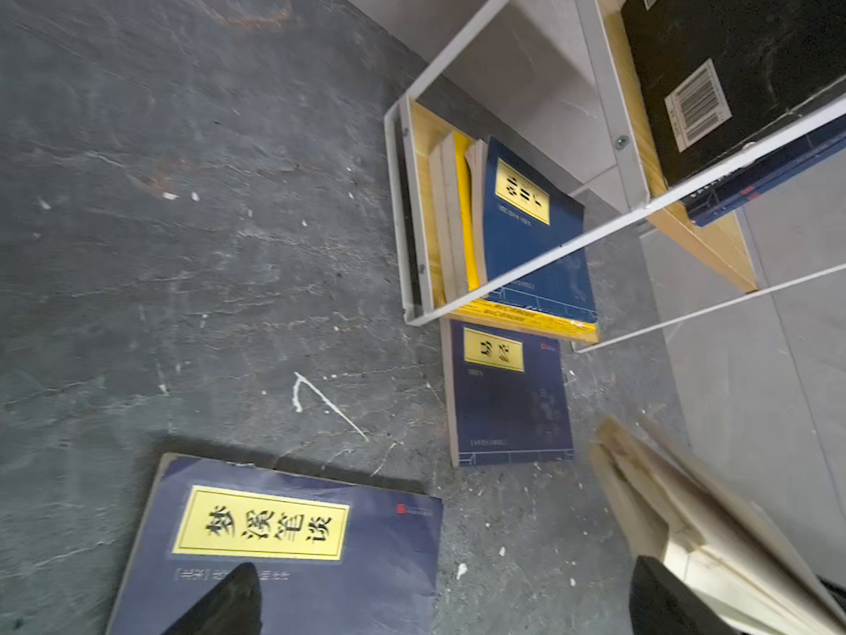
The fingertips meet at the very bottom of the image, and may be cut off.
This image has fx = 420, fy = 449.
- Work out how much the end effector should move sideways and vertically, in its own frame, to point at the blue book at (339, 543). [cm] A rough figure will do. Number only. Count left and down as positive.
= [+7, +13]
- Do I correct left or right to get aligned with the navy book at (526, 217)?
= right
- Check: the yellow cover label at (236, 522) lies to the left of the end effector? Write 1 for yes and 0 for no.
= 1
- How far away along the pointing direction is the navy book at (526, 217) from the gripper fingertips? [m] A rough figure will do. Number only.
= 0.32
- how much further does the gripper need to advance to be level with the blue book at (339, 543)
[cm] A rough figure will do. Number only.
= 12
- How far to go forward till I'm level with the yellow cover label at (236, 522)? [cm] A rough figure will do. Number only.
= 10
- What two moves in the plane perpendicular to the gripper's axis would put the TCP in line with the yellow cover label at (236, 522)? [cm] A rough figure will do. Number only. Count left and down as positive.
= [+11, +9]
